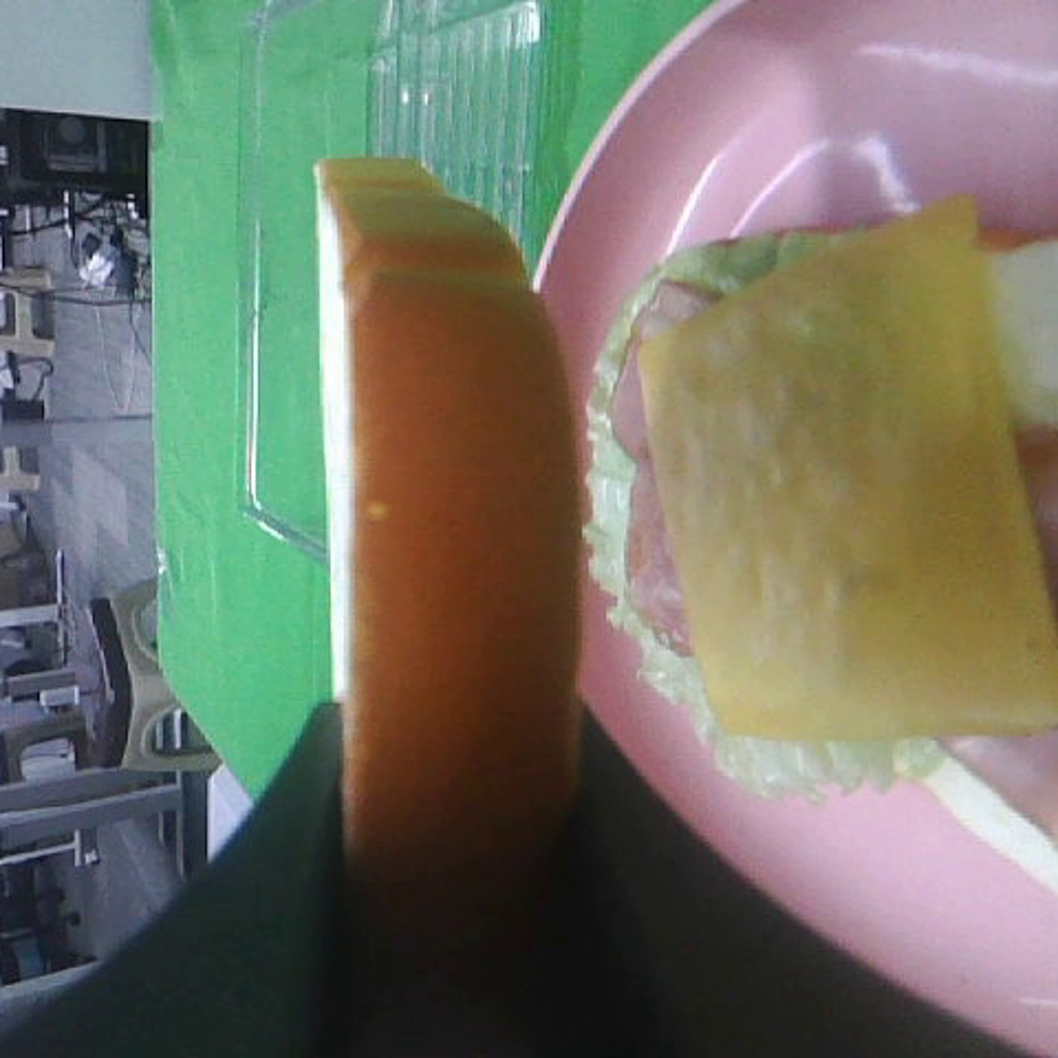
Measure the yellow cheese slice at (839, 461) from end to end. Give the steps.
Physical size ≈ 8.5 cm
Edges: (797, 263), (899, 735)
Size in pixels = √((899 - 797)² + (735 - 263)²) = 483 px
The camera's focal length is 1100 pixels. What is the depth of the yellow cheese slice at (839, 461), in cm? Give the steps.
Depth = focal length × physical size / size in pixels = 1100 × 8.5 / 483 = 19.4 cm
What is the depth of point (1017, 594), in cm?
16.6
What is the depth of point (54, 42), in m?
0.695
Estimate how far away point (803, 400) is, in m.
0.198
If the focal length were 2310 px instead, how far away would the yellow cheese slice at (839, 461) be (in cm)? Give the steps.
Depth = focal length × physical size / size in pixels = 2310 × 8.5 / 483 = 40.7 cm
